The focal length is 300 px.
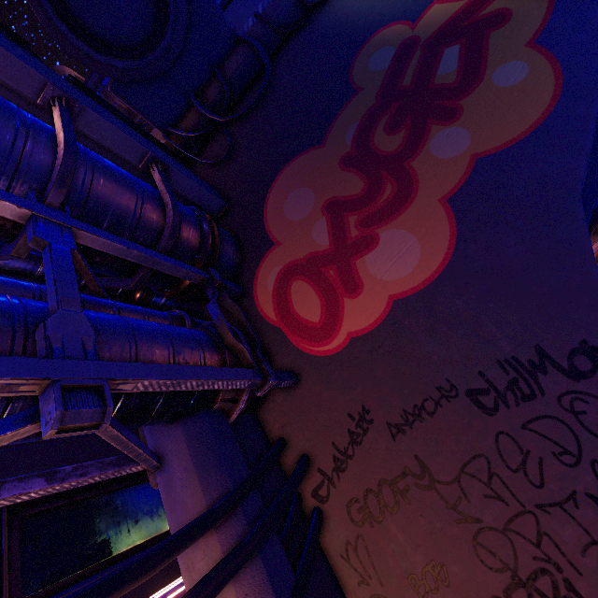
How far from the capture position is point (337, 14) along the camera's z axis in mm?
6762

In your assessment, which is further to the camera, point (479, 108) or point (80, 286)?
point (80, 286)

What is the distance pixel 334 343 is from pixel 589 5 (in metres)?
6.03

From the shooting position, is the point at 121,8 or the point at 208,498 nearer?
the point at 208,498

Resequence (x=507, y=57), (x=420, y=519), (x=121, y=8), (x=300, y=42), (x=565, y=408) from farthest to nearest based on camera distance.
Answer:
(x=300, y=42) > (x=121, y=8) > (x=507, y=57) > (x=420, y=519) > (x=565, y=408)

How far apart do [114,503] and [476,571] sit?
21.7 feet

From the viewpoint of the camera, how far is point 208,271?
217 inches

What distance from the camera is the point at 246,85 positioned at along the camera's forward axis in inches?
307

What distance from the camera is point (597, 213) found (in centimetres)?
565

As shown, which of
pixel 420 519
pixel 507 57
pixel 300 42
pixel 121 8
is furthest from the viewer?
pixel 300 42

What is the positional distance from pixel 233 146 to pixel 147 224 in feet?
13.3

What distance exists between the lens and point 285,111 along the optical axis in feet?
22.6

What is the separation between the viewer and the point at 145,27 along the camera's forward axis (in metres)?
5.68

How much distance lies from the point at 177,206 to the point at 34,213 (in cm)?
204

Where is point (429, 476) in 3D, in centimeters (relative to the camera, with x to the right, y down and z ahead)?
(169, 230, 387)

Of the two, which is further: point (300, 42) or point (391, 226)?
point (300, 42)

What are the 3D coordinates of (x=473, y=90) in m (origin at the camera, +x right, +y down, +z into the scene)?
(2.78, -3.33, 4.77)

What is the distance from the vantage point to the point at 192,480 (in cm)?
369

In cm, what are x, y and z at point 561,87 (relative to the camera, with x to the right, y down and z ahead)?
(363, -293, 414)

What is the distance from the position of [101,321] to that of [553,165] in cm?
591

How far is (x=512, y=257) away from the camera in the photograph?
3.97 meters

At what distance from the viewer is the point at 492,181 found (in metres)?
4.30

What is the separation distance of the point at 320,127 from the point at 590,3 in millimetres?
4199
